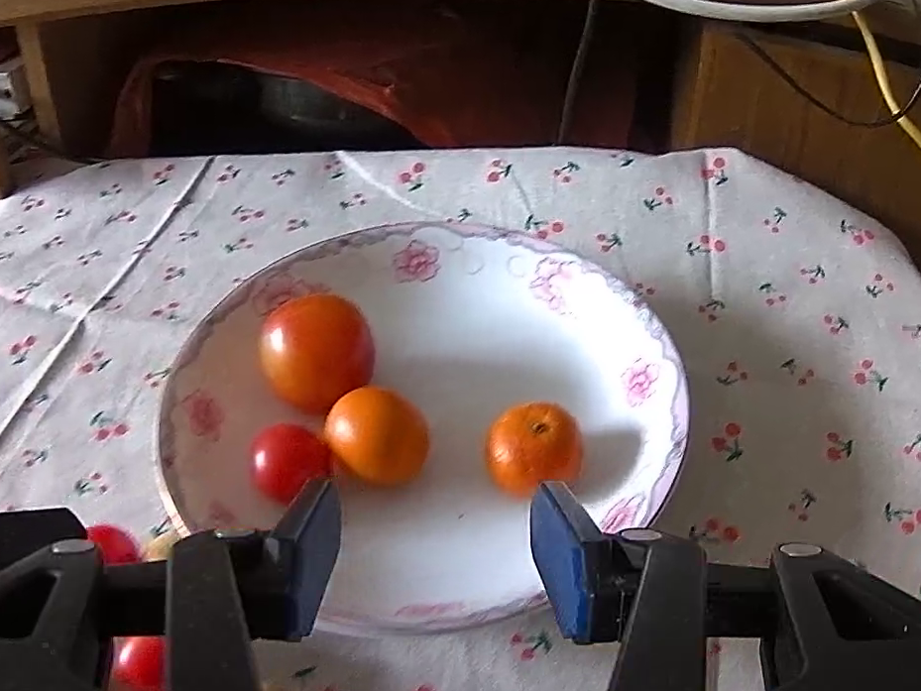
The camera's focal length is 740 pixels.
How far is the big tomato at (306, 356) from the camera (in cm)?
26.4
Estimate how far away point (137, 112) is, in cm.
45.6
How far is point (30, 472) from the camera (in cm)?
26.4
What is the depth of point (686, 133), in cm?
36.0
